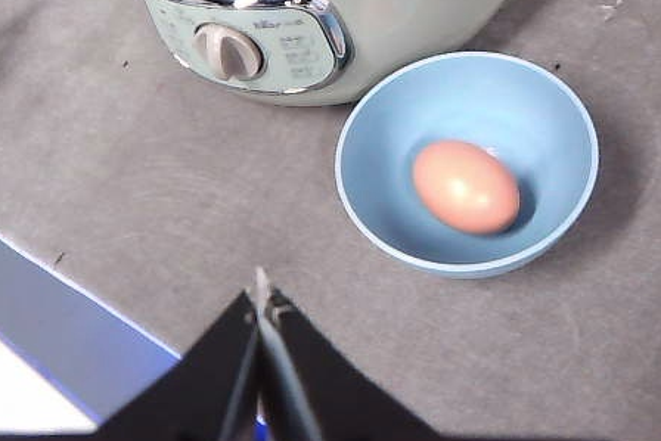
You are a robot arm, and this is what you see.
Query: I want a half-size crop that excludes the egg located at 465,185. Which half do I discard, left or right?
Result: right
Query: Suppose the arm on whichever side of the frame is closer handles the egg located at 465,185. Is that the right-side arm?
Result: yes
